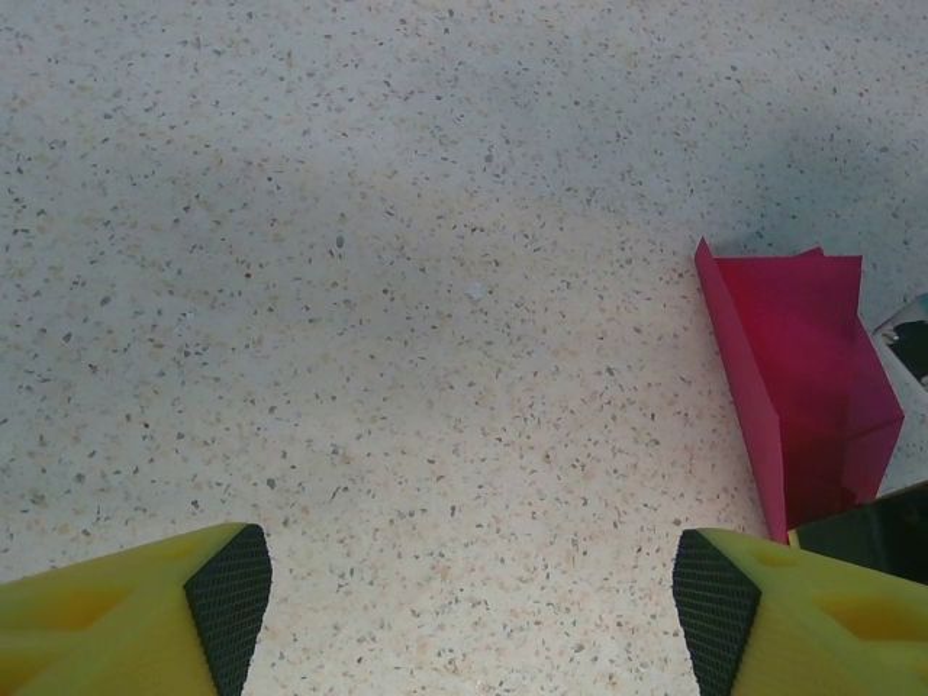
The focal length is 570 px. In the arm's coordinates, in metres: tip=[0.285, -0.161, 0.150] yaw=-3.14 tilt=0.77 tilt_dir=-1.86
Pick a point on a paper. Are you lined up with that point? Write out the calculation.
Paper: at (819, 413)
Spot straight below the gripper: (377, 518)
Offset right in the picture ≈ 0.210 m
Offset up in the picture ≈ 0.049 m
Picture right, in the arm's axes = (cos(yaw), sin(yaw)) = (cos(-3.14), sin(-3.14)) = (-1.000, -0.002)
Picture up, in the arm's axes = (-sin(yaw), cos(yaw)) = (0.002, -1.000)
Move = offset right · picture right + offset up · picture up = 0.210 · (-1.000, -0.002) + 0.049 · (0.002, -1.000) = (-0.210, -0.049) m
Target = tip + move = (0.285, -0.161) + (-0.210, -0.049) = (0.075, -0.210) m
Distance to move = √((-0.210)² + (-0.049)²) = 0.216 m
Lined up (within 0.02 m)? 0.216 ≥ 0.02, so no
